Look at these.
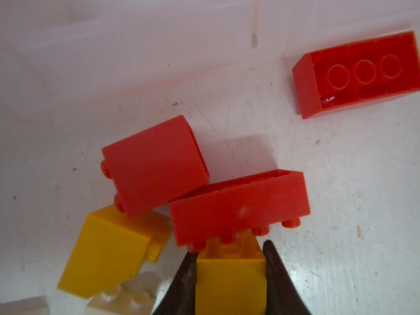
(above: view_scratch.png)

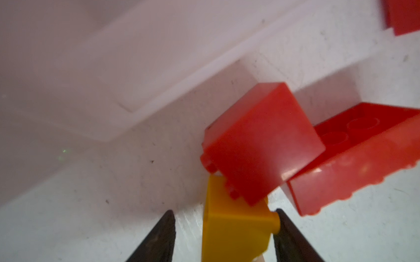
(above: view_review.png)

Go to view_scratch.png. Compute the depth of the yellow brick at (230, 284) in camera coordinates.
76 millimetres, roughly.
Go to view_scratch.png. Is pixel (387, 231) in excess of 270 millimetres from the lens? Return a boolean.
false
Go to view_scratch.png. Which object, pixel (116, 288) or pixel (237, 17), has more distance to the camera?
Pixel (116, 288) is further.
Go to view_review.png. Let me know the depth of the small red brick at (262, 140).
Estimated at 63 millimetres.
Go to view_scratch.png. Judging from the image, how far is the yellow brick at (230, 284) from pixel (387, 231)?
~114 millimetres
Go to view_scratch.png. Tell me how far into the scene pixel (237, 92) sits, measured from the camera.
Looks like 112 millimetres.
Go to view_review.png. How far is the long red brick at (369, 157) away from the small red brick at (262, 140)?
Roughly 46 millimetres in a straight line.
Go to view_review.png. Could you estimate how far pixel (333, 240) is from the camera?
Somewhere near 113 millimetres.
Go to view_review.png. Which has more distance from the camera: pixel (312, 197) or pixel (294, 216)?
I'd go with pixel (294, 216).
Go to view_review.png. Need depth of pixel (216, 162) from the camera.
Its depth is about 66 millimetres.
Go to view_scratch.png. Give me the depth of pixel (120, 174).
The camera is 82 millimetres from pixel (120, 174).
